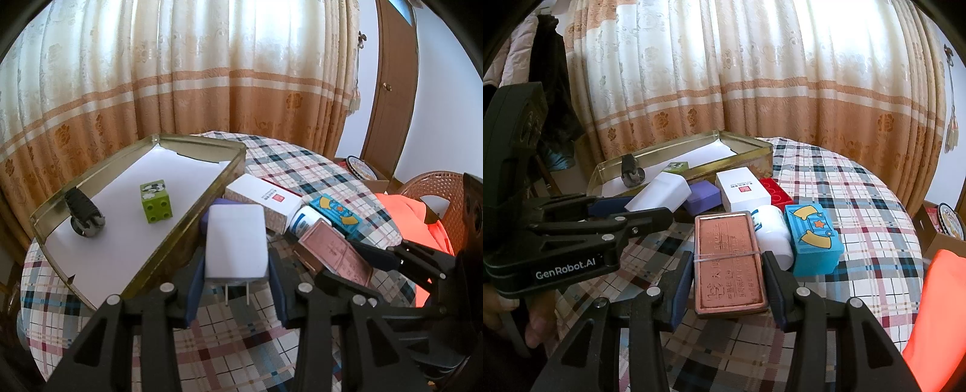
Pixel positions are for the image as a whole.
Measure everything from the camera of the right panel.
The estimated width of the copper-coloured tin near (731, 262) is 41 mm.
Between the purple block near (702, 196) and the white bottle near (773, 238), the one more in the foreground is the white bottle.
